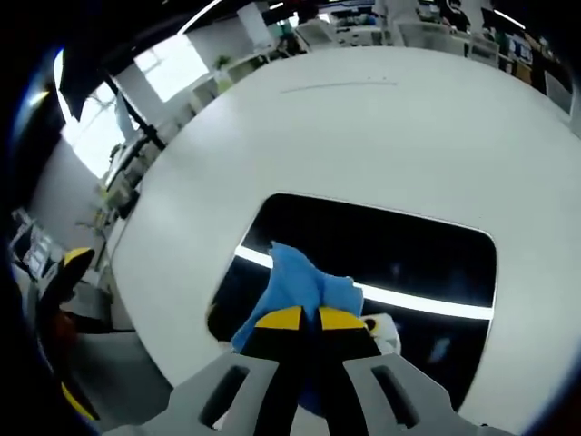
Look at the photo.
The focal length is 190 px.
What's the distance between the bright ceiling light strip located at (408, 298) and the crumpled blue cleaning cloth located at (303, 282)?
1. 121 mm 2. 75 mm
2
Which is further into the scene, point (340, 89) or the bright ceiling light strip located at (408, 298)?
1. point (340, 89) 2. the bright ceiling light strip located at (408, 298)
1
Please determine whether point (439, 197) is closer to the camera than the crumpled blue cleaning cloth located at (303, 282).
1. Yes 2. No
2
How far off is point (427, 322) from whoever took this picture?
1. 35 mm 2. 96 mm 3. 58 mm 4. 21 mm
2
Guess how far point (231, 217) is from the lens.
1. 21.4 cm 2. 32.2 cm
1
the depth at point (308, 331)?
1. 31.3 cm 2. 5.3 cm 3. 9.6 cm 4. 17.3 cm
3
